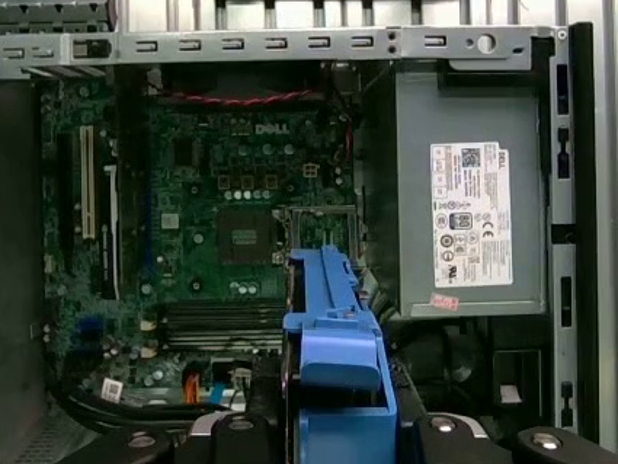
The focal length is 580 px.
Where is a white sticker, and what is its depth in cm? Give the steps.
Pixel: (473, 236)
Opposite edges: (468, 143), (474, 285)
Apparent size = √((474 − 468)² + (285 − 143)²) = 142 px
Actual size ≈ 7.7 cm
Depth = focal length × actual size ÷ apparent size = 580 × 7.7 ÷ 142 = 31.5 cm
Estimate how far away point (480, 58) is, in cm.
29.6
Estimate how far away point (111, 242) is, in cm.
37.7
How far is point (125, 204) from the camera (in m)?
0.39
